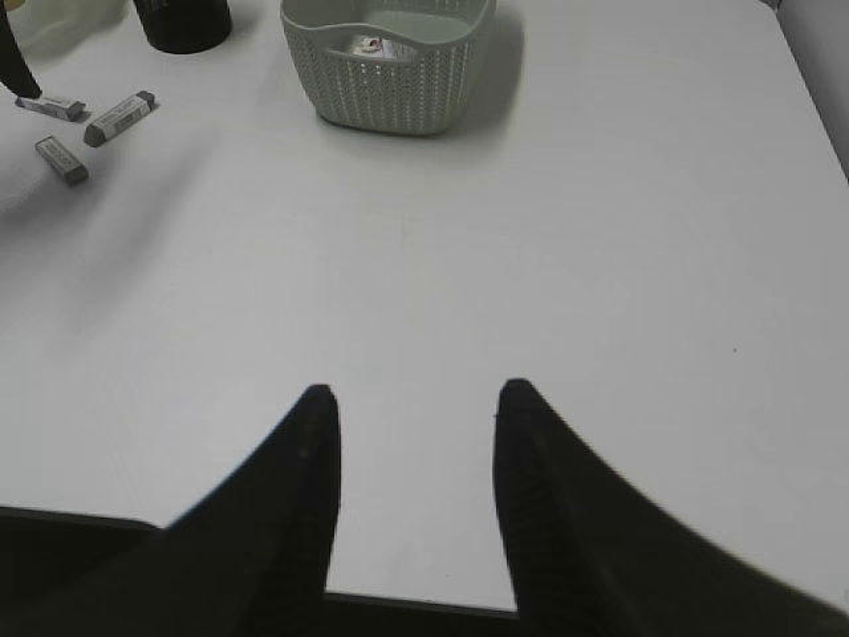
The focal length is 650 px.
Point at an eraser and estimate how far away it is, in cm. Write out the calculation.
Location: (124, 118)
Edge pixels: (84, 141), (152, 96)
Apparent size = sqrt((152 - 84)^2 + (141 - 96)^2) = 82 px
Physical size: about 6.4 cm
Depth = focal length * physical size / apparent size = 650 * 6.4 / 82 = 50.7 cm
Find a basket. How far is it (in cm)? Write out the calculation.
Location: (386, 68)
Edge pixels: (296, 68), (480, 68)
Apparent size = 480 - 296 = 184 px
Physical size: about 13.6 cm
Depth = focal length * physical size / apparent size = 650 * 13.6 / 184 = 48.0 cm
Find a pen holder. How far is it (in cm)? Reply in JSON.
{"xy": [183, 20], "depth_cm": 56.1}
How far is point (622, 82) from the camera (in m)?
0.55
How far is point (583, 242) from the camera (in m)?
0.45
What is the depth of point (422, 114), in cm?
48.7
